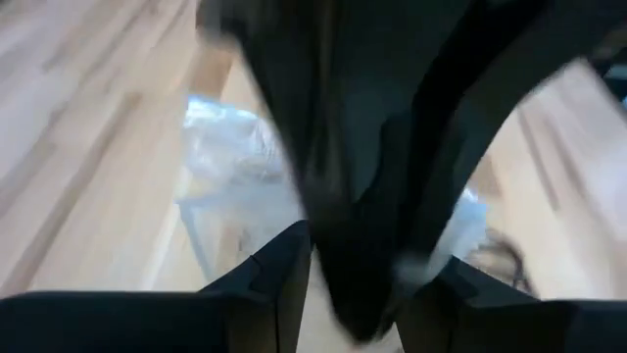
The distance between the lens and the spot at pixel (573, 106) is 36.3 centimeters.
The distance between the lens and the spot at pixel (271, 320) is 5.4 centimeters.
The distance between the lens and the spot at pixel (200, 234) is 22.2 centimeters.
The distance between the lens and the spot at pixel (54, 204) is 22.3 centimeters.
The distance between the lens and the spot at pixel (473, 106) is 5.5 centimeters.
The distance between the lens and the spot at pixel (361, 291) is 6.8 centimeters.
